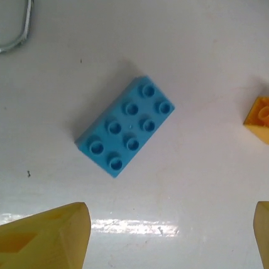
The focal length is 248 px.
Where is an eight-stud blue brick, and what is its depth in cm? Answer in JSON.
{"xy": [124, 126], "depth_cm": 15.9}
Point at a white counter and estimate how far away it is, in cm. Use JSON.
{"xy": [205, 35], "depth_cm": 20.1}
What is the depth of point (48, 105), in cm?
15.4
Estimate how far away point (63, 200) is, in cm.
16.4
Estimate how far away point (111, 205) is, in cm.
17.9
